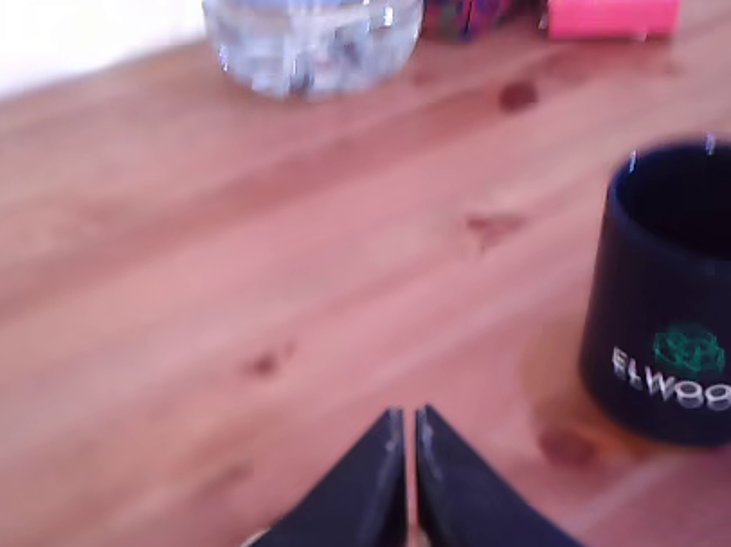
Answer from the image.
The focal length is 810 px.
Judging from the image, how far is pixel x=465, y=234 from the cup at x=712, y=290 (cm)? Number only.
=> 17.5
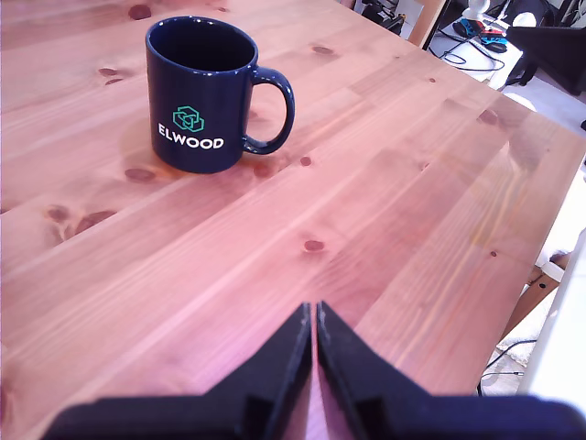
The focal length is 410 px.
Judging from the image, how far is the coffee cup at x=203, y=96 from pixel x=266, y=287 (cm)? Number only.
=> 14.6
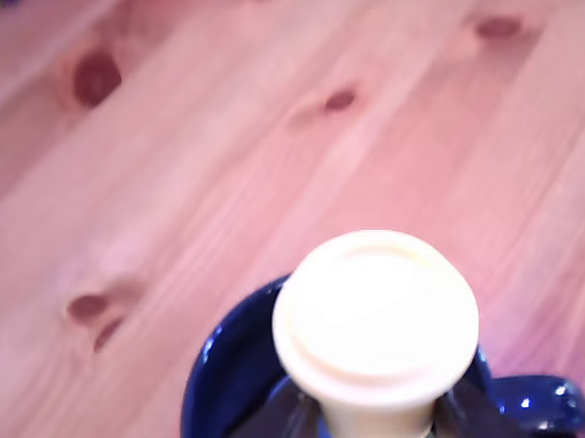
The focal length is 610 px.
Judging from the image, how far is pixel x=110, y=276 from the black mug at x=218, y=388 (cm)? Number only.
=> 13.3
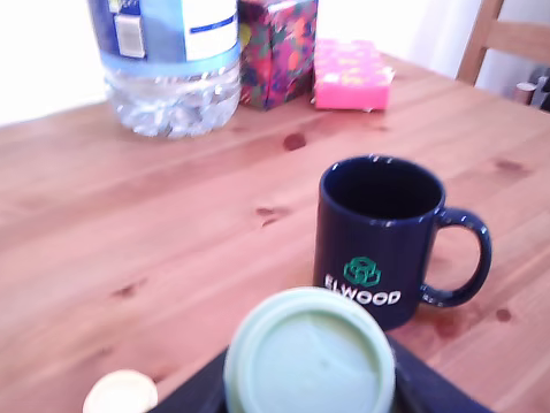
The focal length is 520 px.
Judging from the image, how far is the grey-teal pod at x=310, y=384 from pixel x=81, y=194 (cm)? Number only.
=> 44.7
